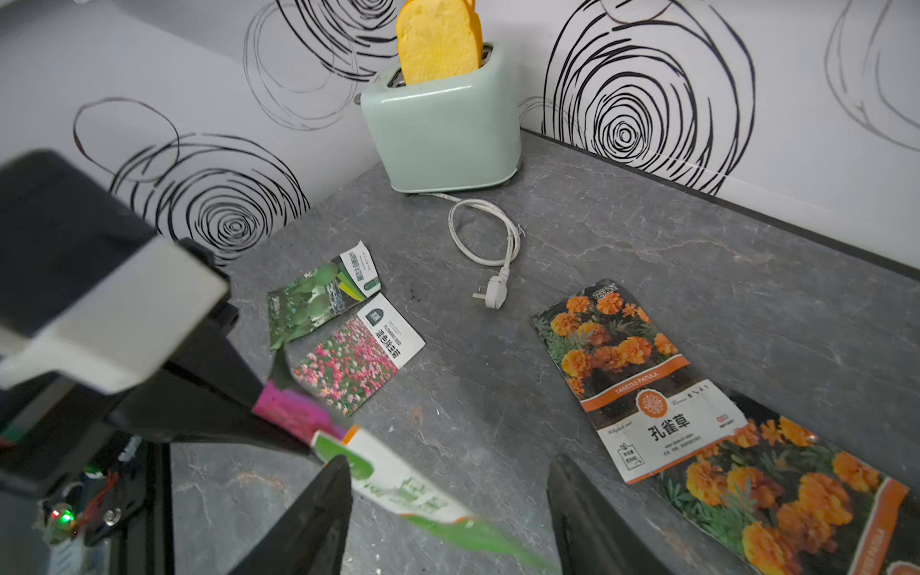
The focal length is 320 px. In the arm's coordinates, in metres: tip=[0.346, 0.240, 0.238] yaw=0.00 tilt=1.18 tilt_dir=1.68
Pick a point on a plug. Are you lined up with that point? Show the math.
Plug: pixel (496, 290)
Going straight down, the gripper lands at: (519, 538)
Error right in the picture ≈ 0.003 m
Error up in the picture ≈ 0.218 m
Picture right, in the arm's axes = (cos(yaw), sin(yaw)) = (cos(0.00), sin(0.00)) = (1.000, 0.000)
Picture up, in the arm's axes = (-sin(yaw), cos(yaw)) = (0.000, 1.000)
Move = error right × picture right + error up × picture up = 0.003 × (1.000, 0.000) + 0.218 × (0.000, 1.000) = (0.003, 0.218) m
Goal = tip + move = (0.346, 0.240) + (0.003, 0.218) = (0.349, 0.458) m
Length of the move = √(0.003² + 0.218²) = 0.218 m
Lined up (within 0.02 m)? 0.218 ≥ 0.02, so no
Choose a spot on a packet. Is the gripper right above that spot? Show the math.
Packet: pixel (343, 282)
Going straight down, the gripper lands at: (519, 538)
Error right in the picture ≈ -0.227 m
Error up in the picture ≈ 0.295 m
Picture right, in the arm's axes = (cos(yaw), sin(yaw)) = (cos(0.00), sin(0.00)) = (1.000, 0.000)
Picture up, in the arm's axes = (-sin(yaw), cos(yaw)) = (0.000, 1.000)
Move = error right × picture right + error up × picture up = -0.227 × (1.000, 0.000) + 0.295 × (0.000, 1.000) = (-0.227, 0.295) m
Goal = tip + move = (0.346, 0.240) + (-0.227, 0.295) = (0.119, 0.535) m
Length of the move = √((-0.227)² + 0.295²) = 0.372 m
Lined up (within 0.02 m)? 0.372 ≥ 0.02, so no
